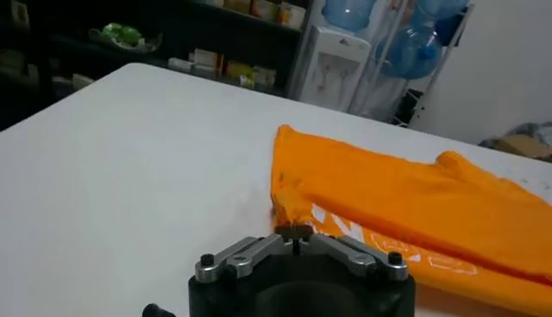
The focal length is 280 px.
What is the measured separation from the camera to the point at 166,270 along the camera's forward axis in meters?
0.22

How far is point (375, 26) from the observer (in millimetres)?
1753

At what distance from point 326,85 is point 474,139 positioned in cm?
139.4

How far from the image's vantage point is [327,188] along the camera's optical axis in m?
0.37

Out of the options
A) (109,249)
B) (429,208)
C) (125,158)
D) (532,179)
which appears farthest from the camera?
(532,179)

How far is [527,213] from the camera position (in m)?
0.45

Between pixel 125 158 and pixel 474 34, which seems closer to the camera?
pixel 125 158

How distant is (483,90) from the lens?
6.515 ft

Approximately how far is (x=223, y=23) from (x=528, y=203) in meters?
1.74

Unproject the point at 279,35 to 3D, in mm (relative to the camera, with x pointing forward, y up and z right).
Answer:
(1771, 787, 8)

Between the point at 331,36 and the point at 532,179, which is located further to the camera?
the point at 331,36

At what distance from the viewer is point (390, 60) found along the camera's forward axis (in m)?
1.58

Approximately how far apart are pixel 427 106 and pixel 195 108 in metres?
2.01

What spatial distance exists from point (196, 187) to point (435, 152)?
1.683ft

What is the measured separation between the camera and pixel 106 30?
5.029 ft

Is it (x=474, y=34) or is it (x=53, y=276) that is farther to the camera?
(x=474, y=34)

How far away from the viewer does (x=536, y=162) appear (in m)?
0.72

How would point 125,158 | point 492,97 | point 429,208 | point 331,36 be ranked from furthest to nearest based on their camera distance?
point 492,97, point 331,36, point 429,208, point 125,158

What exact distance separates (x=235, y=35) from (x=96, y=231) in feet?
5.78

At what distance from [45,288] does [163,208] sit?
106mm

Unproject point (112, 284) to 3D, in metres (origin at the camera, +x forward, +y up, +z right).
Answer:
(0.203, -0.089, -0.120)

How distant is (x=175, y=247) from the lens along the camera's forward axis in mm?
243

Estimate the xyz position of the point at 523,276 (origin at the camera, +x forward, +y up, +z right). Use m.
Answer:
(0.319, -0.131, 0.279)
